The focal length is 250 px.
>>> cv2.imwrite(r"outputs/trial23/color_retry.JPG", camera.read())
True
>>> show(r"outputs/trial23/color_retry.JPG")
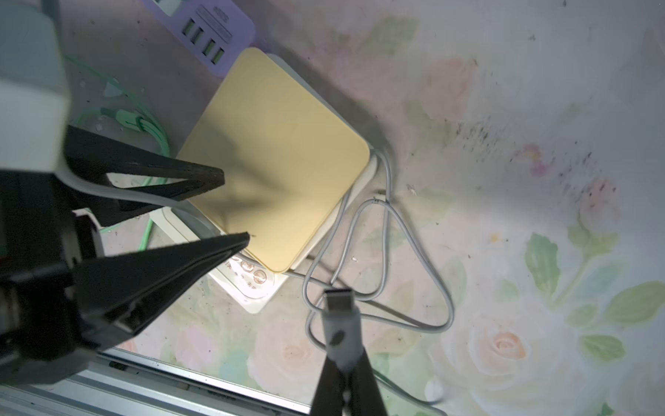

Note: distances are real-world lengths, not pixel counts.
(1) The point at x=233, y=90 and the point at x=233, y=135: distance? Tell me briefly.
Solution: approx 32mm
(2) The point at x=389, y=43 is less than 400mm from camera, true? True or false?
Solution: True
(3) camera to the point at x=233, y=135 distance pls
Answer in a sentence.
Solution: I'd say 201mm.
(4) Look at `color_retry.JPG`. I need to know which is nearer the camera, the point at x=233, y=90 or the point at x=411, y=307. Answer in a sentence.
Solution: That's the point at x=233, y=90.
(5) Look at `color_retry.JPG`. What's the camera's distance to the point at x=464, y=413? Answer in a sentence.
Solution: Its depth is about 231mm.
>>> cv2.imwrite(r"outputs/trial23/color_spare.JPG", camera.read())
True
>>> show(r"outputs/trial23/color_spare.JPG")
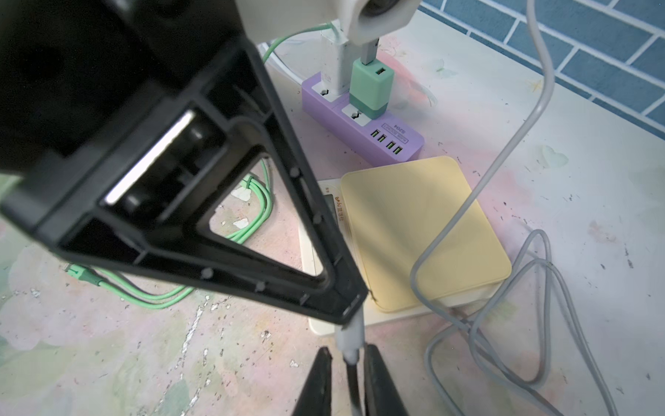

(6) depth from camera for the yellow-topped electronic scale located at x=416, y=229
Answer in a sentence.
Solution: The camera is 216mm from the yellow-topped electronic scale located at x=416, y=229.
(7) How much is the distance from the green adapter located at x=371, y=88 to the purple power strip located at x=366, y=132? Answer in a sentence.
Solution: My estimate is 44mm.
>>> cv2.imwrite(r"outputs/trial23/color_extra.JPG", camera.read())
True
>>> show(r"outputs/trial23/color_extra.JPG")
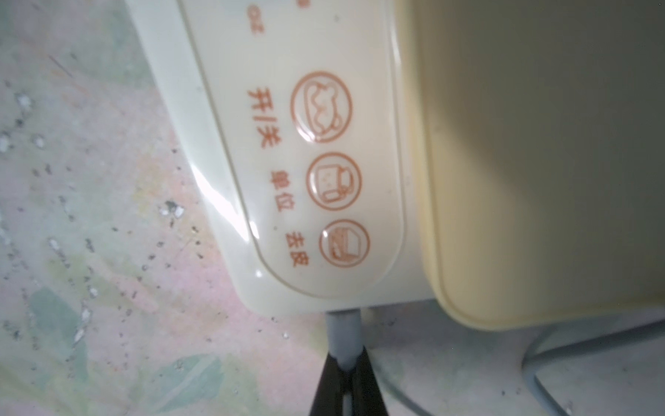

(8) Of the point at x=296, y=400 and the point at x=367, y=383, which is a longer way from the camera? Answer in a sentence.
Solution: That would be the point at x=296, y=400.
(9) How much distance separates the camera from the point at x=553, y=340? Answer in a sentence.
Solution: Its depth is about 91mm.
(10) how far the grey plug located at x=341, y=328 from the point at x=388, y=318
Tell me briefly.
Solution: Just about 22mm.
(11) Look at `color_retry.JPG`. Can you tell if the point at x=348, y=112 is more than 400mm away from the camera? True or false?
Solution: False
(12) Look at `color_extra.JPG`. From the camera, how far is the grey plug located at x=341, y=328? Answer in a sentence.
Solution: Its depth is about 82mm.
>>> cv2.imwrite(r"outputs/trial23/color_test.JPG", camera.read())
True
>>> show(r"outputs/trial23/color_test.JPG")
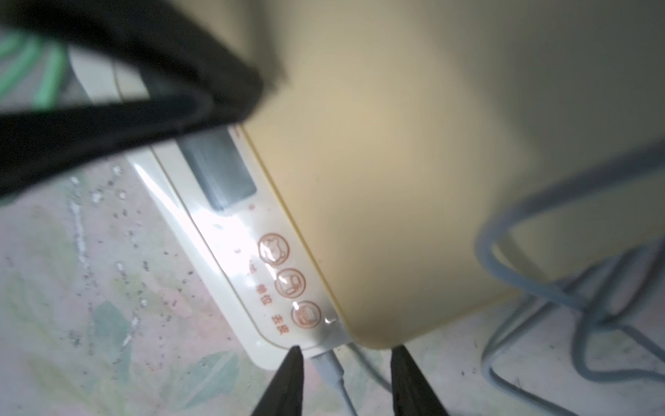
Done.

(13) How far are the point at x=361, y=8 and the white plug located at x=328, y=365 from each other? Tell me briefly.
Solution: approx 145mm
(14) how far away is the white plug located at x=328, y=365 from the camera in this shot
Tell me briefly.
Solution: About 133mm from the camera.
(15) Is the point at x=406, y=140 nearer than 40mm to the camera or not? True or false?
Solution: False
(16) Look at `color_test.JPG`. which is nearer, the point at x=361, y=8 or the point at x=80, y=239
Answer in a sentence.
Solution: I'd say the point at x=361, y=8.
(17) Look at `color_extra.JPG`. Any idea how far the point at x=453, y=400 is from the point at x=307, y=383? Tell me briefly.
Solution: 64mm or so.
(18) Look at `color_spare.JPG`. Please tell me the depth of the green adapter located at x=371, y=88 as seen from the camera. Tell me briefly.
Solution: Depth: 262mm.
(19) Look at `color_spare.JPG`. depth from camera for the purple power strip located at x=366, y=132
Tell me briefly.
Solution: Roughly 284mm from the viewpoint.
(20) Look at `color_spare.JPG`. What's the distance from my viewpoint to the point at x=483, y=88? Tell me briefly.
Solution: Maybe 383mm.
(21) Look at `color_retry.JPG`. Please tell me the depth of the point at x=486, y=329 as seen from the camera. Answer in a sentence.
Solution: I'd estimate 223mm.
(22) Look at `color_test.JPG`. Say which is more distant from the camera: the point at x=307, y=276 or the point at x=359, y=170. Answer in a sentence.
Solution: That's the point at x=307, y=276.
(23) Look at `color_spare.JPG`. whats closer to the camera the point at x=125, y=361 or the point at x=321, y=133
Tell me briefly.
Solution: The point at x=125, y=361, by the look of it.
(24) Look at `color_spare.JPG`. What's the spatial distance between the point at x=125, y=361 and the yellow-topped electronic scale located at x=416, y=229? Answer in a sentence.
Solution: The distance is about 253mm.
